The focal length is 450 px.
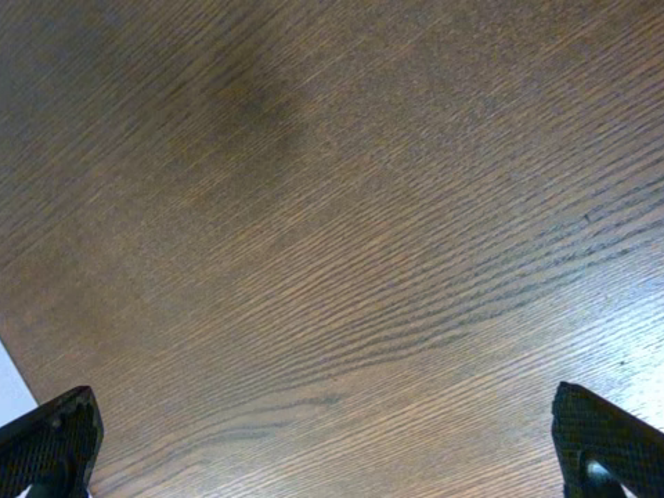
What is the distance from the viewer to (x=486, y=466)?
0.238 m

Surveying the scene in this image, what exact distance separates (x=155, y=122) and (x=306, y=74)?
8.7cm

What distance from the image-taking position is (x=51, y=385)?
0.933ft

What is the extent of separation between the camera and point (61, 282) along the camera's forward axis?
0.269m

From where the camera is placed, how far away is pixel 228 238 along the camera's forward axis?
242 mm

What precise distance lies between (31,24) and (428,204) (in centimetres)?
23.9

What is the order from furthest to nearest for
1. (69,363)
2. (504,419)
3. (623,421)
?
(69,363), (504,419), (623,421)

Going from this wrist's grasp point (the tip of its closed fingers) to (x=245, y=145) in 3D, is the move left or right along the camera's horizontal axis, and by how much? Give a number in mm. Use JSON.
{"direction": "left", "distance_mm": 41}

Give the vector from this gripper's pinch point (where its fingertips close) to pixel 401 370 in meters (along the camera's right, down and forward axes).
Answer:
(0.040, 0.029, 0.142)

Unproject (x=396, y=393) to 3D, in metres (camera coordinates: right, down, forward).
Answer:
(0.034, 0.077, 0.240)

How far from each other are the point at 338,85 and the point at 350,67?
0.010 metres

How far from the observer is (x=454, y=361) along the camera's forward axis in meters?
0.231

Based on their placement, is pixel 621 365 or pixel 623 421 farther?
pixel 621 365

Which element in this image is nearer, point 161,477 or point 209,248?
point 209,248

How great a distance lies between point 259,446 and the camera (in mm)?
262

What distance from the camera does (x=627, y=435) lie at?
0.244ft

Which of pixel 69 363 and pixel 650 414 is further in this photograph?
pixel 69 363

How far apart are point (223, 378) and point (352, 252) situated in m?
0.107

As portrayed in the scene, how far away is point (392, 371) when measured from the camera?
0.238 metres

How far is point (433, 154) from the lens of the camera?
21.4 cm

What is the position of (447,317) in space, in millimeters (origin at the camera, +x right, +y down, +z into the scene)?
(58, 34, 227)

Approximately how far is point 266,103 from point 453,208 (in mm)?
106

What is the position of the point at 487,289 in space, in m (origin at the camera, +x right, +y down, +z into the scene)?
(0.076, 0.020, 0.221)

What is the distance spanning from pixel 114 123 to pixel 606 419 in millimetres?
255

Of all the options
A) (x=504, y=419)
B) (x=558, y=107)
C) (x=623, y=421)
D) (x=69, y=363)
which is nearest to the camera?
(x=623, y=421)

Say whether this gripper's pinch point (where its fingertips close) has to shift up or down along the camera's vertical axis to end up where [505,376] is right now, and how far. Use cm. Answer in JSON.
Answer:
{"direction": "down", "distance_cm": 3.0}

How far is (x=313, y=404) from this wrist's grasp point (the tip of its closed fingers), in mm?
164
